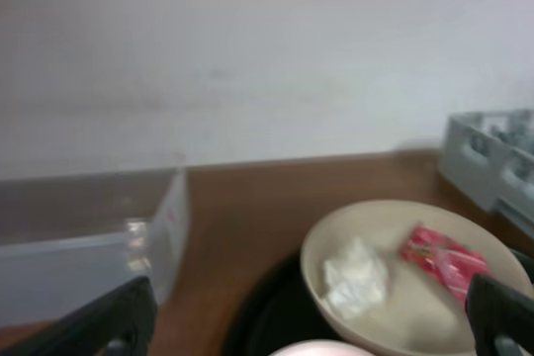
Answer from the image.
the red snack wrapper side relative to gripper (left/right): right
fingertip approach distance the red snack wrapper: 0.21 m
